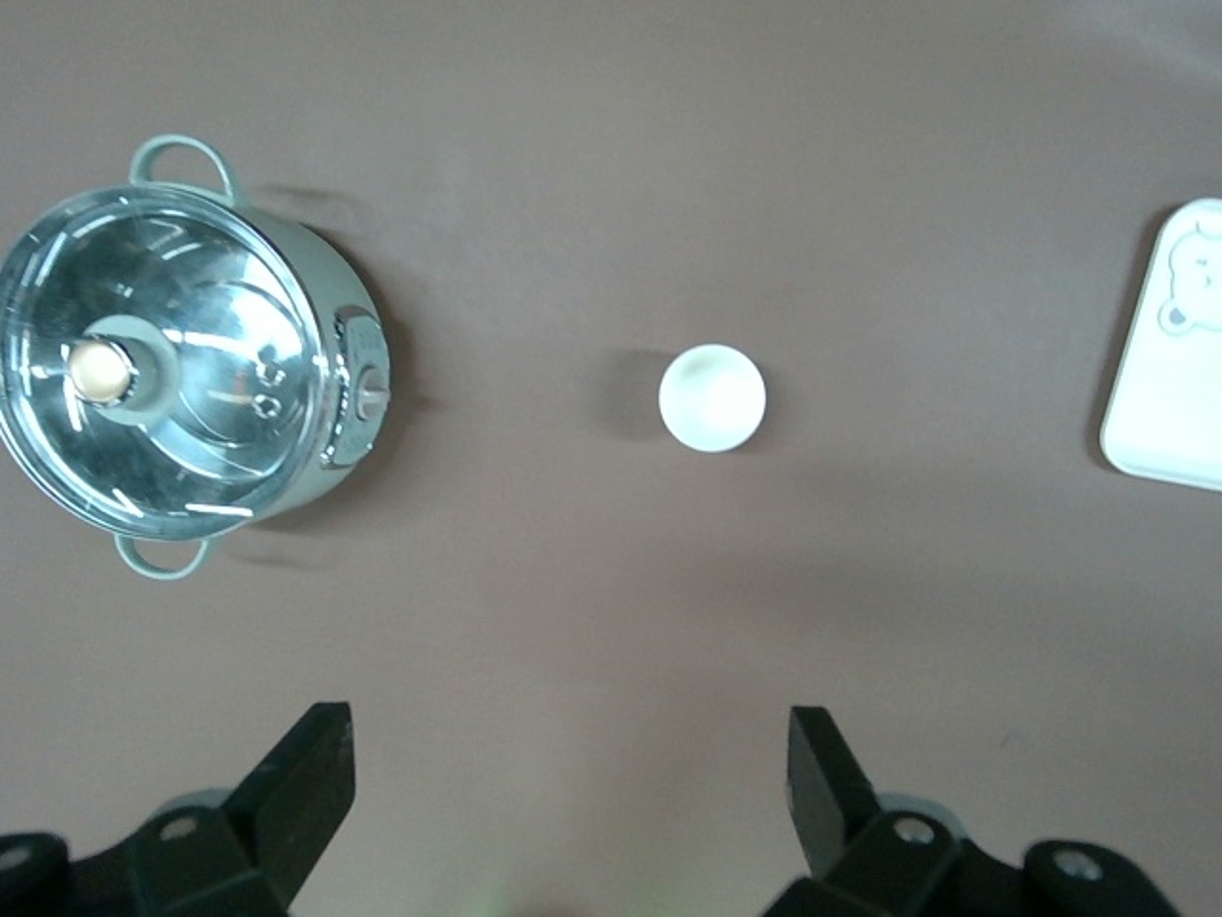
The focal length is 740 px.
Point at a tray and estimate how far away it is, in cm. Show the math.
Pixel: (1169, 344)
Opposite edges: (1159, 228), (1159, 480)
Apparent span = 480 - 228 = 252 px
True span ≈ 20.4 cm
Distance = focal length · true span / apparent span = 740 · 20.4 / 252 = 59.9 cm
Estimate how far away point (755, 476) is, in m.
0.631
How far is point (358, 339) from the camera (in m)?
0.531
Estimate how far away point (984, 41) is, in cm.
57.3
